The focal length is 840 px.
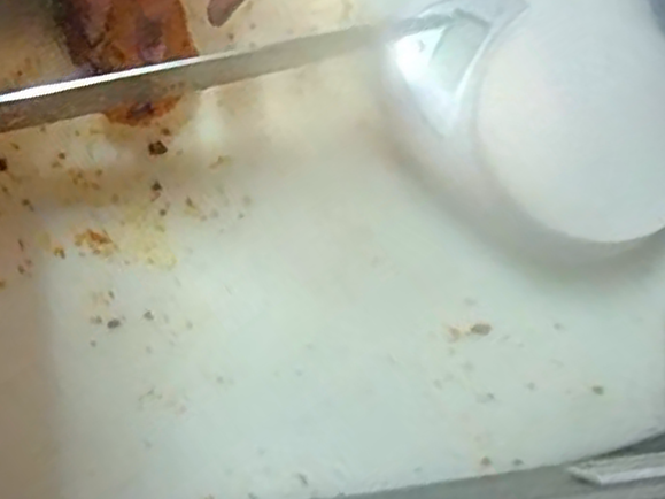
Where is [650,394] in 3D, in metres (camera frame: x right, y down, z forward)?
(0.145, 0.066, 0.432)

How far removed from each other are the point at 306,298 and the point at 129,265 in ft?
0.28

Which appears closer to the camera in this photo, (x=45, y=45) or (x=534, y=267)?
(x=45, y=45)

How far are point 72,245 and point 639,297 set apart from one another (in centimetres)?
27.1

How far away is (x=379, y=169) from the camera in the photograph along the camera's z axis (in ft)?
1.36

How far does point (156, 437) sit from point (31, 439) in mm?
57

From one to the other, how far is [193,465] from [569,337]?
0.19 metres

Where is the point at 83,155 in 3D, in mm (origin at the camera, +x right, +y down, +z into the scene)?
(-119, -44, 387)

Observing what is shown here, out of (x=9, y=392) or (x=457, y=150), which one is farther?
(x=457, y=150)

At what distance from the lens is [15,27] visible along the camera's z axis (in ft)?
1.24

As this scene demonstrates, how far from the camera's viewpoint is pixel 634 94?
1.359 feet

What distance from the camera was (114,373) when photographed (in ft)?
1.25

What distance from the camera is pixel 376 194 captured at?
415 mm

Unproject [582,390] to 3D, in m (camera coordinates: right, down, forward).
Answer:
(0.114, 0.065, 0.430)

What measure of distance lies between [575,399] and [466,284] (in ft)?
0.24

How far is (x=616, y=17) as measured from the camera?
42.5 cm

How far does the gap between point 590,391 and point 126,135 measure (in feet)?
0.82

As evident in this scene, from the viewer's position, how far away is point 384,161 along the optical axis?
0.42 meters

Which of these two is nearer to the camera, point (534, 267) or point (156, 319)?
point (156, 319)

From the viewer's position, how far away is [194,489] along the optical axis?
38.5cm

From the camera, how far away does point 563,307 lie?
1.415 feet
